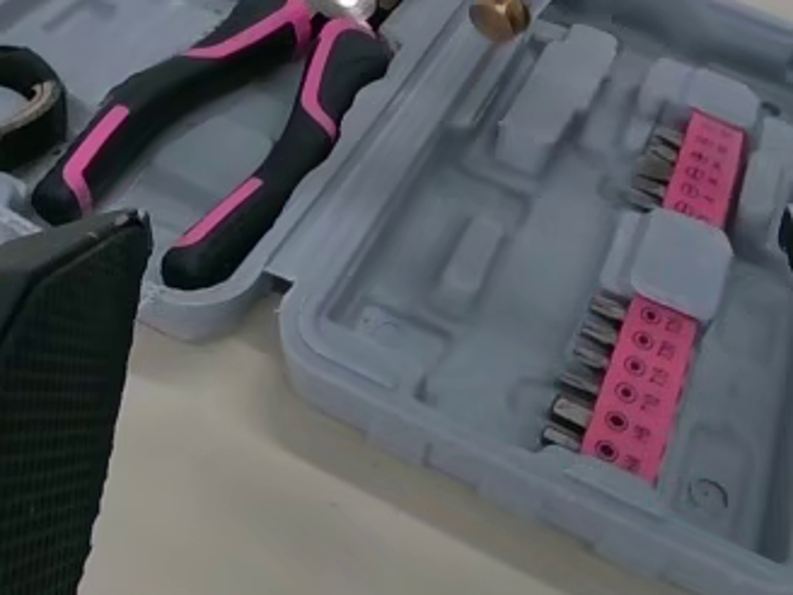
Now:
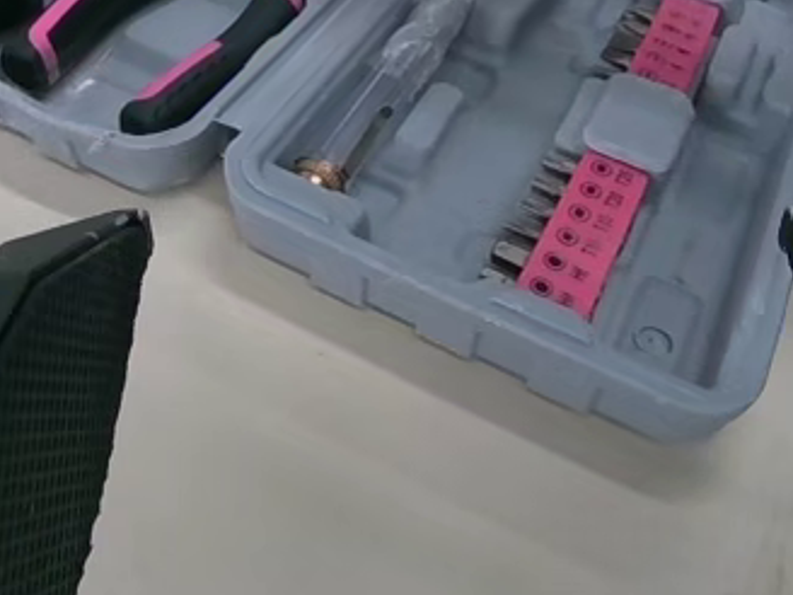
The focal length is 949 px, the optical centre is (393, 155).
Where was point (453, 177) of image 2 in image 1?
[500, 322]
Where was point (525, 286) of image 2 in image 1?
[591, 450]
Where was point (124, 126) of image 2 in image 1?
[168, 275]
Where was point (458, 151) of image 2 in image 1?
[502, 291]
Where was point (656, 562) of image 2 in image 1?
out of view
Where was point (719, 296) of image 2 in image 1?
[769, 447]
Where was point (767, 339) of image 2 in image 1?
out of view
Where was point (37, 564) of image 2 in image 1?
on the gripper
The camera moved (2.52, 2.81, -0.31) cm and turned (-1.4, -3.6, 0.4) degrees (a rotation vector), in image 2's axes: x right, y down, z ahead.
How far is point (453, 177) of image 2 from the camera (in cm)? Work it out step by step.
Same point in image 1: (500, 322)
Lens distortion: small
Corrected for the turn = (500, 322) rotated by (1.4, 3.6, -0.4) degrees = (561, 299)
Parallax in y = 299 − 177 = 122 px
Pixels from centre = 299 − 155 = 144 px
Depth = (focal length × move down − pixels from centre × move ahead) ÷ parallax = (949 × 2.81 − 144 × (-0.31)) ÷ 122 = (2666.69 − (-44.64)) ÷ 122 = 2711.33 ÷ 122 = 22.2 cm
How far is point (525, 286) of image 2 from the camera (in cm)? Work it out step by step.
Same point in image 1: (591, 450)
Lens distortion: small
Corrected for the turn = (591, 450) rotated by (1.4, 3.6, -0.4) degrees = (654, 427)
Parallax in y = 427 − 286 = 141 px
Pixels from centre = 427 − 155 = 272 px
Depth = (focal length × move down − pixels from centre × move ahead) ÷ parallax = (949 × 2.81 − 272 × (-0.31)) ÷ 141 = (2666.69 − (-84.32)) ÷ 141 = 2751.01 ÷ 141 = 19.5 cm
